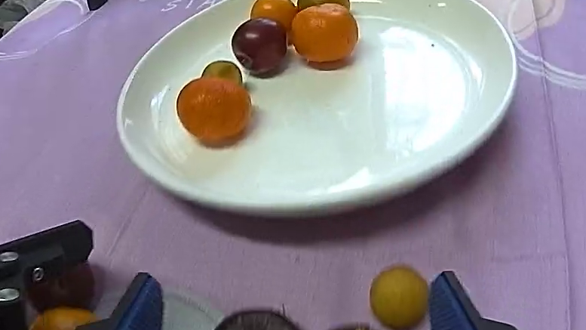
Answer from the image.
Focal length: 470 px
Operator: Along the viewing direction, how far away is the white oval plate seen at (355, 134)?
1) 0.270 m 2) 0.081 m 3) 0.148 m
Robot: 1
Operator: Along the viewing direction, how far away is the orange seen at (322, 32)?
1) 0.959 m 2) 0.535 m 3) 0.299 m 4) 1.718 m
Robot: 3
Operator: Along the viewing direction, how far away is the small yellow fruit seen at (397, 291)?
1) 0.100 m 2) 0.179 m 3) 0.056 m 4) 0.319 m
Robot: 2
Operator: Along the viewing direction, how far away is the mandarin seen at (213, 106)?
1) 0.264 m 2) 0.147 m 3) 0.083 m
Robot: 1
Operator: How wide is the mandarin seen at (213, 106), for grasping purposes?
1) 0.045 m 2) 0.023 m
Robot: 1
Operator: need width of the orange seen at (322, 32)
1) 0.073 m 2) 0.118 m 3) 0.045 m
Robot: 3
